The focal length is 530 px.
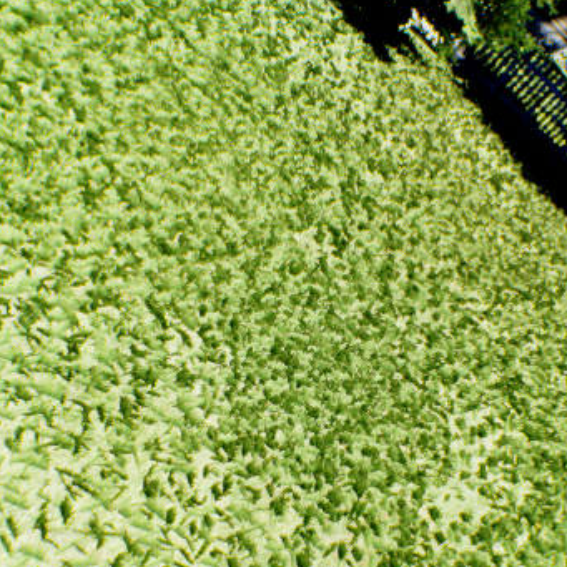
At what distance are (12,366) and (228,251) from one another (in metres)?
1.80

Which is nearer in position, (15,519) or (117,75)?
(15,519)

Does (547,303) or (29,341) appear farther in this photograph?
(547,303)

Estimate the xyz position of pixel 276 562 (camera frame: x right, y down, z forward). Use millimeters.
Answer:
(-37, 1449, 2560)

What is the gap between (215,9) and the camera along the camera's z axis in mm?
6670

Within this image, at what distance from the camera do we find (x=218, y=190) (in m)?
4.49

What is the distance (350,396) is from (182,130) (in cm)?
256

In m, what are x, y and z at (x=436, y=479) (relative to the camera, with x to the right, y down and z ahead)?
(1.13, 1.44, 3.67)

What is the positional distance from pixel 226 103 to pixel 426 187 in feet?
10.1

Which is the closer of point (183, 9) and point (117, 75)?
point (117, 75)

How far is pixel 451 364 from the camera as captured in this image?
4791 mm

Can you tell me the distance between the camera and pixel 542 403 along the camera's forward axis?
215 inches

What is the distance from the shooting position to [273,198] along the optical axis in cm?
481

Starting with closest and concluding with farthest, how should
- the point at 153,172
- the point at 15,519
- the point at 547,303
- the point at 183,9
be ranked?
the point at 15,519
the point at 153,172
the point at 183,9
the point at 547,303

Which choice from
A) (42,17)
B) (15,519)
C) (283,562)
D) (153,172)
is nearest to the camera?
(15,519)

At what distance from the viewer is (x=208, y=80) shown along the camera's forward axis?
5548mm

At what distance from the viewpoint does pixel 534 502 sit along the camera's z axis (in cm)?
414

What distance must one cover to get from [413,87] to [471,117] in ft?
6.63

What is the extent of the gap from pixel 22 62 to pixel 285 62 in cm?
360

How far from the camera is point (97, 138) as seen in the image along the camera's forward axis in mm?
4015

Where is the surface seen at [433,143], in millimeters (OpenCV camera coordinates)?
(2377, -2117, 8749)

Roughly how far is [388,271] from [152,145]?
2.38 meters

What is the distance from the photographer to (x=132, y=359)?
2952 millimetres
